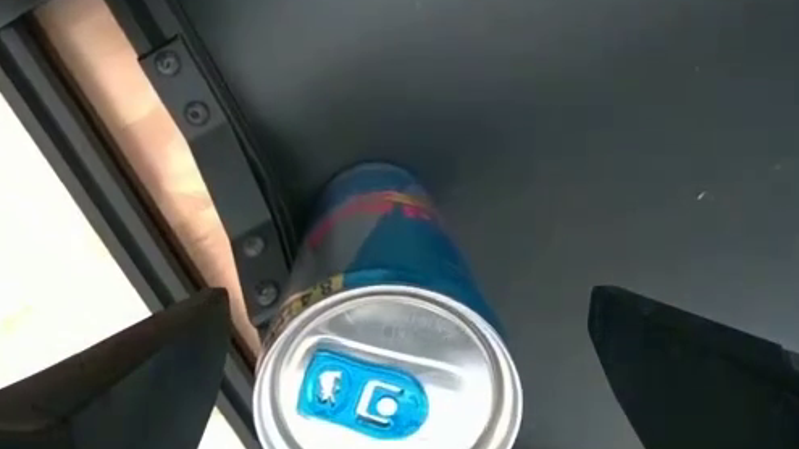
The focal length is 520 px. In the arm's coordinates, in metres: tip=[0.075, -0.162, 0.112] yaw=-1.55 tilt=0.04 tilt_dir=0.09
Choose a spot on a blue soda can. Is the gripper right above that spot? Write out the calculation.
Blue soda can: at (380, 360)
Spot straight below the gripper: (407, 311)
Offset right in the picture ≈ -0.006 m
Offset up in the picture ≈ -0.004 m
Picture right, in the arm's axes = (cos(yaw), sin(yaw)) = (cos(-1.55), sin(-1.55)) = (0.021, -1.000)
Picture up, in the arm's axes = (-sin(yaw), cos(yaw)) = (1.000, 0.021)
Move = offset right × picture right + offset up × picture up = -0.006 × (0.021, -1.000) + (-0.004) × (1.000, 0.021) = (-0.004, 0.006) m
New position = tip + move = (0.075, -0.162) + (-0.004, 0.006) = (0.071, -0.156) m
Length of the move = √((-0.004)² + 0.006²) = 0.007 m
Lined up (within 0.02 m)? 0.007 < 0.02, so yes
